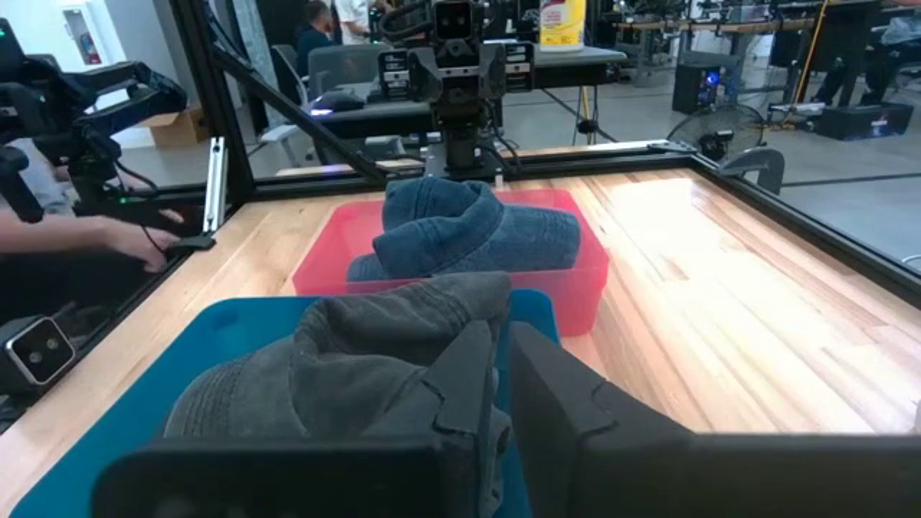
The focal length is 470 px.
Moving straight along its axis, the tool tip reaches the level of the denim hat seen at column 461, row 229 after 28.0 cm.
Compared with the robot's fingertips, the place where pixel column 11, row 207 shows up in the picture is higher.
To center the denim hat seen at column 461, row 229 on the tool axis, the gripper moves 0.8 cm left and 5.7 cm down.
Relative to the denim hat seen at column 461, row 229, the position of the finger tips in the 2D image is lower.
